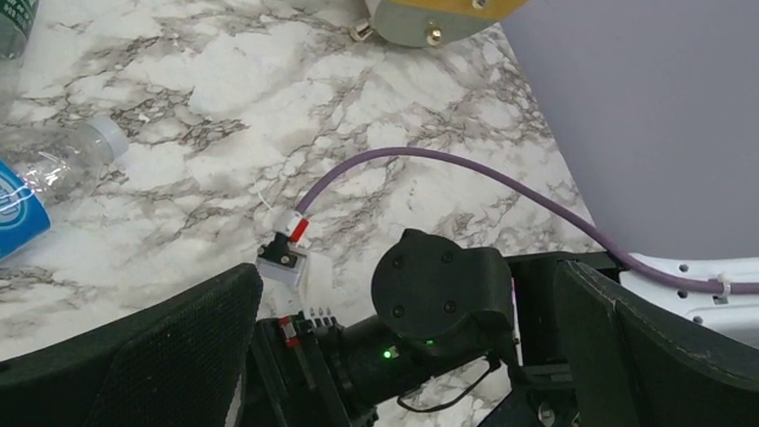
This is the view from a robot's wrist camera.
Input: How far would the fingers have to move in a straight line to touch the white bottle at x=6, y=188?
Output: about 28.5 centimeters
